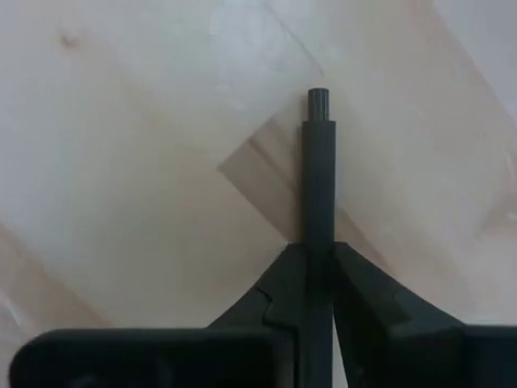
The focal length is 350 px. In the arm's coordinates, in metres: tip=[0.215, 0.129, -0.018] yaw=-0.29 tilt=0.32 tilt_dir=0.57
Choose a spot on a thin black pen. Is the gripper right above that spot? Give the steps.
Thin black pen: pixel (319, 178)
Where the gripper would land: (314, 256)
Gap right in the image ≈ -0.001 m
Gap up in the image ≈ 0.025 m
Image right, in the arm's axes = (cos(yaw), sin(yaw)) = (cos(-0.29), sin(-0.29)) = (0.958, -0.286)
Image up, in the arm's axes = (-sin(yaw), cos(yaw)) = (0.286, 0.958)
Move = gap right × image right + gap up × image up = -0.001 × (0.958, -0.286) + 0.025 × (0.286, 0.958) = (0.006, 0.024) m
Goal = tip + move = (0.215, 0.129) + (0.006, 0.024) = (0.221, 0.153) m
Distance to move = √(0.006² + 0.024²) = 0.025 m
Lined up (within 0.02 m)? 0.025 ≥ 0.02, so no
